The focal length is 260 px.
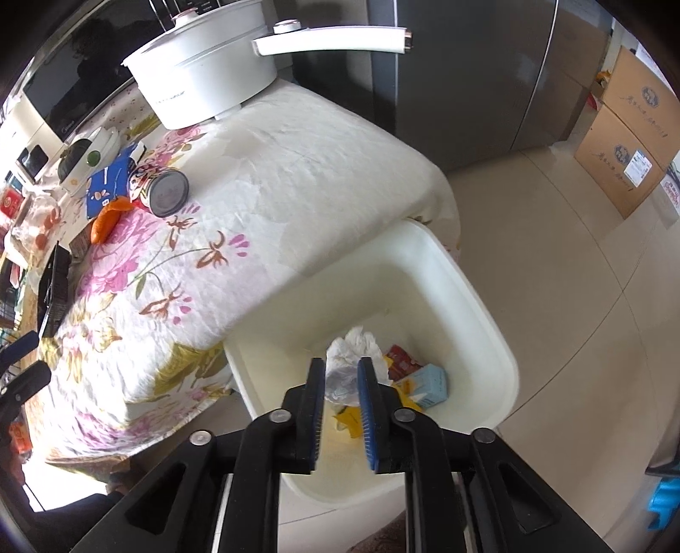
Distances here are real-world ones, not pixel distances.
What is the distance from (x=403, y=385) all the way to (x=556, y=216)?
631 millimetres

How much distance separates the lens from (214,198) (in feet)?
0.731

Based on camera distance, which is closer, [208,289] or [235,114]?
[208,289]

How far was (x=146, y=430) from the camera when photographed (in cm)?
23.5

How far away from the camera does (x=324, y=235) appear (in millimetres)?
190

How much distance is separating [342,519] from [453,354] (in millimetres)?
385

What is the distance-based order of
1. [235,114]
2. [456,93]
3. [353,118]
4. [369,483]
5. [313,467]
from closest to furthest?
[313,467], [369,483], [353,118], [235,114], [456,93]

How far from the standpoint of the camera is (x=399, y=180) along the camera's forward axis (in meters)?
0.202

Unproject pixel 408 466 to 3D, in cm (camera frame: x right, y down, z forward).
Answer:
(2.0, 5.0, 6.5)

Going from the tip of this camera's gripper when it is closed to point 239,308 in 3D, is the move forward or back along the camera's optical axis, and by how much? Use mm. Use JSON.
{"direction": "forward", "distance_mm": 48}

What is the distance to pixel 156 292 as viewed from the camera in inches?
7.56

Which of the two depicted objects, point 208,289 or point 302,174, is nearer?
point 208,289

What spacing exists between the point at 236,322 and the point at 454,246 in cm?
27.5

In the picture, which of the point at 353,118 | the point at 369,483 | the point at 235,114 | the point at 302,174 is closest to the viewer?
the point at 369,483

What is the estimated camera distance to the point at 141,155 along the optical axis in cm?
29.7

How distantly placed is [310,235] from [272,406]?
15.8 cm

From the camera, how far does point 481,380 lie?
0.780ft

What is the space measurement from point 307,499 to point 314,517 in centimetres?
32.6

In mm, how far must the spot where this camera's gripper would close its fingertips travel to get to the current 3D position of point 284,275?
87

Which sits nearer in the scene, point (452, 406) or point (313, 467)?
point (313, 467)

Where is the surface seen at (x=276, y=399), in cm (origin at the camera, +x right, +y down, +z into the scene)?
(-6.5, 10.0, 24.2)

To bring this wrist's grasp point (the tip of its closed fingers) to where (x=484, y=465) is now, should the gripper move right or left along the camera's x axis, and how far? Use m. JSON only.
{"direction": "right", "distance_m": 0.038}

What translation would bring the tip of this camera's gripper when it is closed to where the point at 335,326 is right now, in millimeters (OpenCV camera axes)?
(-12, 7, 293)

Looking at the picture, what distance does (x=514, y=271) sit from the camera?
480 millimetres

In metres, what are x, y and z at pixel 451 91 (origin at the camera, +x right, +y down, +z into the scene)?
(0.185, -0.353, 0.310)

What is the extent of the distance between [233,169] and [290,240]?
127mm

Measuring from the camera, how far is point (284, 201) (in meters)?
0.207
